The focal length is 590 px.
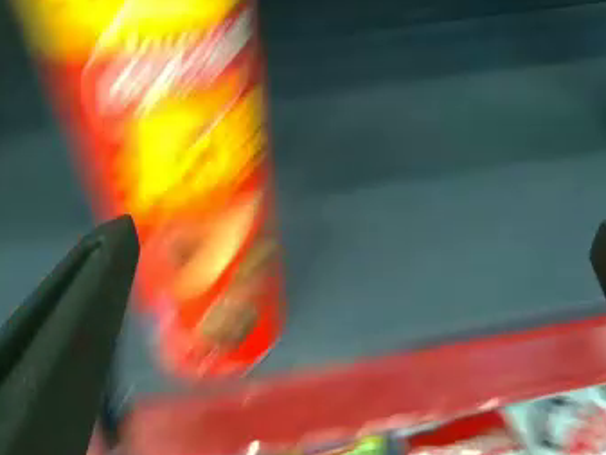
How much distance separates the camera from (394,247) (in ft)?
1.173

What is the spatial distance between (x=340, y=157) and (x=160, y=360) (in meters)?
0.211

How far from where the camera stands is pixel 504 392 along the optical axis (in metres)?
0.304

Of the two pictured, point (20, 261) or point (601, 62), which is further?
point (601, 62)

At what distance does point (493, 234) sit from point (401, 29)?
23.1cm

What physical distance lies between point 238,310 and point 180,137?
8.9 centimetres

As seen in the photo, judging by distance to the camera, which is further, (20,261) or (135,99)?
(20,261)

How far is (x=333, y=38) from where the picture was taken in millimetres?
505

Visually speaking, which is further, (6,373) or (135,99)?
(135,99)

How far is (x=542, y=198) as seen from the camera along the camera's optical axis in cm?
39.0

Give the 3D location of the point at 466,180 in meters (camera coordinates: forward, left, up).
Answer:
(0.411, -0.114, 0.031)

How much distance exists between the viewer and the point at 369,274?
339 millimetres

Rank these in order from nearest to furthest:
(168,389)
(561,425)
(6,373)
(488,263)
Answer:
(6,373) → (168,389) → (488,263) → (561,425)

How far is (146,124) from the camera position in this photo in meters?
0.209

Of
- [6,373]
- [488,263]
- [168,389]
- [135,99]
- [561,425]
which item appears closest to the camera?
[6,373]

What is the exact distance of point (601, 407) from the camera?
665mm

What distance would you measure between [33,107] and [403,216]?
322 mm

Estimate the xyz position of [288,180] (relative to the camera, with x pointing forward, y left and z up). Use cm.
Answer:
(41.8, 0.9, 3.1)

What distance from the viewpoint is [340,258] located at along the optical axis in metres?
0.351

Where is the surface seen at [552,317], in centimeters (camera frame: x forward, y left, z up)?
(30.8, -13.3, -4.8)

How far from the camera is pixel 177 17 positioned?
0.622 ft

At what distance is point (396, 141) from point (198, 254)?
0.251m

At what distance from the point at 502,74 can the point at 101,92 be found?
0.425 meters
